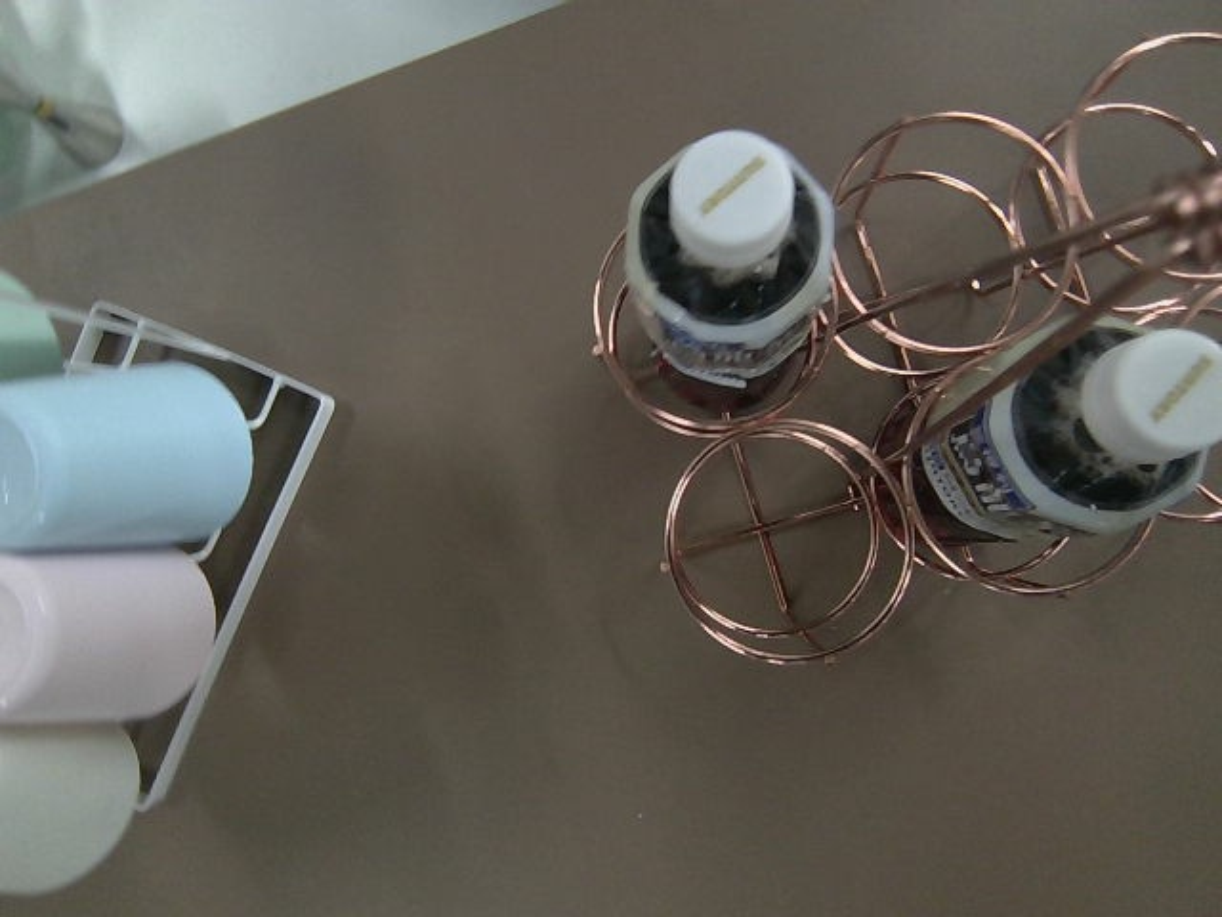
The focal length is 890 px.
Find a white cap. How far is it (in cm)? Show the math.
Position in the image: (732, 182)
Edges: (732, 130), (732, 268)
Size in pixels = 268 - 130 = 138 px
True size ≈ 3.3 cm
Distance from the camera = focal length · true size / size in pixels = 890 · 3.3 / 138 = 21.3 cm
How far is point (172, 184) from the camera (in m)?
0.453
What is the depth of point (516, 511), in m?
0.435
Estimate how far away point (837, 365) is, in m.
0.425
